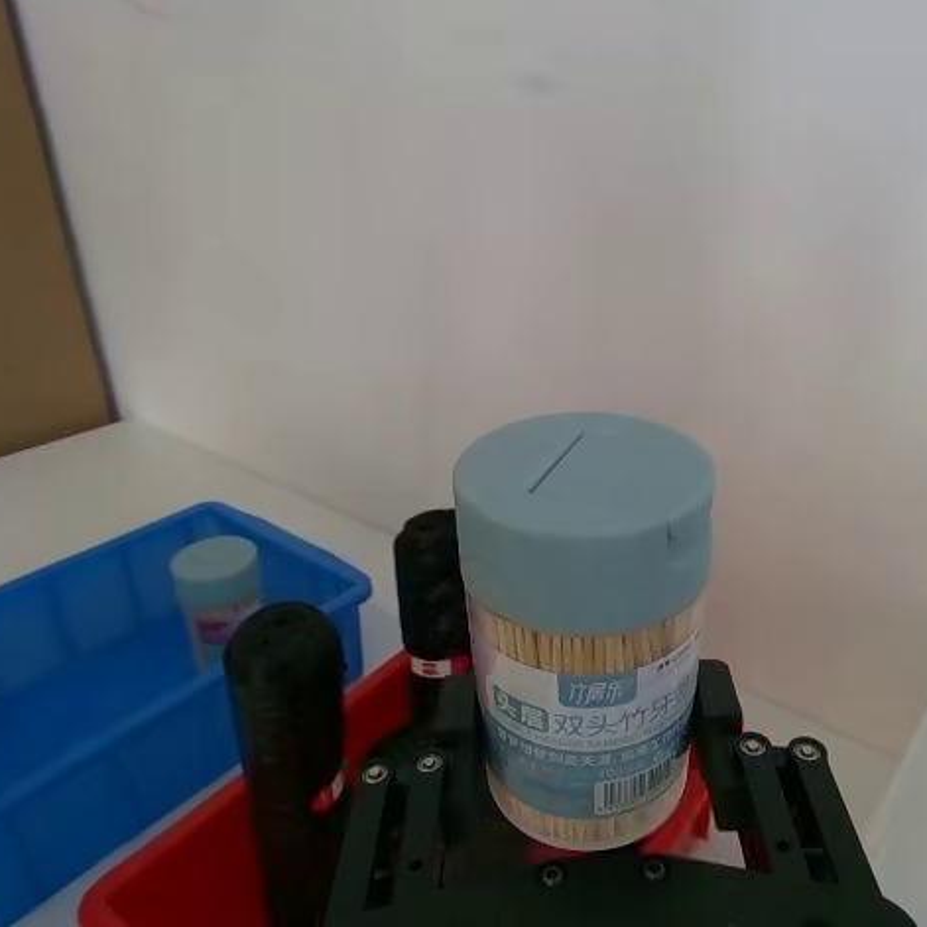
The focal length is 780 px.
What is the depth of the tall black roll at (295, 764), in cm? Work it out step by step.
Physical span ≈ 3.6 cm
Opposite edges: (243, 764), (341, 764)
Span in the image = 341 - 243 = 98 px
Depth = focal length · physical span / span in the image = 780 · 3.6 / 98 = 28.7 cm
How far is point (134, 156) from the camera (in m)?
0.676
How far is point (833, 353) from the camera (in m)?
0.393
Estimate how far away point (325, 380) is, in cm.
63.8
